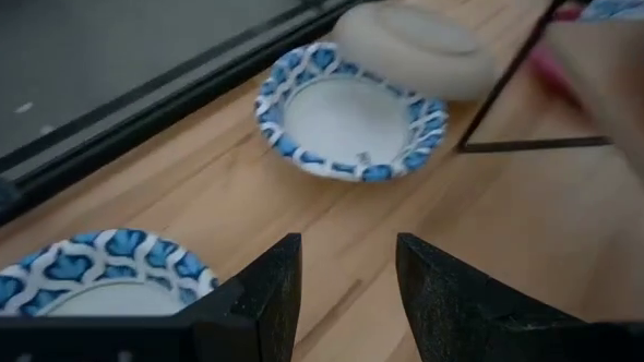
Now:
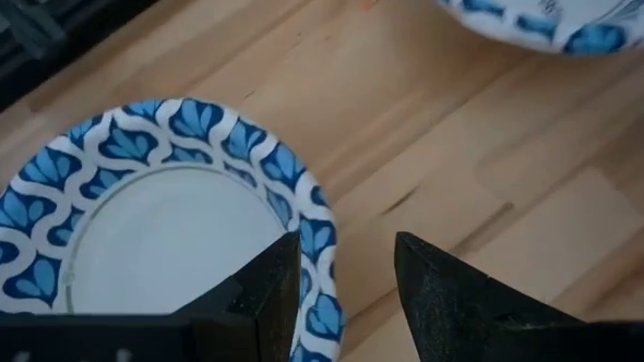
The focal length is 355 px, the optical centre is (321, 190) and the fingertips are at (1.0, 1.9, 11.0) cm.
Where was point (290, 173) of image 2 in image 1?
[195, 269]
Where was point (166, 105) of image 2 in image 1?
[103, 233]
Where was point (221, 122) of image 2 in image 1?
[145, 241]
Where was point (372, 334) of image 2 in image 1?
out of view
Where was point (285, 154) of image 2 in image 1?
[192, 257]
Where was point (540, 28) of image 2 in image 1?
[345, 169]
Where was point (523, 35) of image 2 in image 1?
[337, 173]
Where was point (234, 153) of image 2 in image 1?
[154, 263]
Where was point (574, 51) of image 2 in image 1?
[367, 180]
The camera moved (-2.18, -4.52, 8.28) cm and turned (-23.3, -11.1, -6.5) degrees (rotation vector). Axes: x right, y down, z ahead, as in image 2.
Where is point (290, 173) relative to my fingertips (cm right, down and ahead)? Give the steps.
In image 1: (195, 269)
Lens distortion: small
Corrected for the turn = (195, 269) rotated by (23.3, 11.1, 6.5) degrees = (269, 112)
Parallax in y = 112 - 173 = -61 px
Pixels from centre = 112 - 190 = -78 px
Depth = (focal length × move down - pixels from centre × move ahead) / parallax = (355 × (-4.52) - (-78) × 8.28) / (-61) = (-1604.6 - (-645.84)) / (-61) = -958.76 / (-61) = 15.7 cm
Right of the camera = (x - centre x) × depth / focal length = (290 - 321) × 15.7 / 355 = -1.4 cm
Down from the camera = (y - centre y) × depth / focal length = (173 - 190) × 15.7 / 355 = -0.8 cm
From the fingertips = (right, down, depth) - fingertips = (-1.4, -0.8, 15.7) - (1.0, 1.9, 11.0) = (-2.4, -2.7, 4.7) cm
Between the fingers? no
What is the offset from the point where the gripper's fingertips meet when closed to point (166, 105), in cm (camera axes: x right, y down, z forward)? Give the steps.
In image 1: (103, 233)
Lens distortion: small
Corrected for the turn = (103, 233) rotated by (23.3, 11.1, 6.5) degrees = (186, 68)
Parallax in y = 68 - 105 = -37 px
Pixels from centre = 68 - 190 = -122 px
Depth = (focal length × move down - pixels from centre × move ahead) / parallax = (355 × (-4.52) - (-122) × 8.28) / (-37) = (-1604.6 - (-1010.16)) / (-37) = -594.44 / (-37) = 16.1 cm
Right of the camera = (x - centre x) × depth / focal length = (166 - 321) × 16.1 / 355 = -7.0 cm
Down from the camera = (y - centre y) × depth / focal length = (105 - 190) × 16.1 / 355 = -3.9 cm
From the fingertips = (right, down, depth) - fingertips = (-7.0, -3.9, 16.1) - (1.0, 1.9, 11.0) = (-8.0, -5.8, 5.1) cm
Between the fingers? no
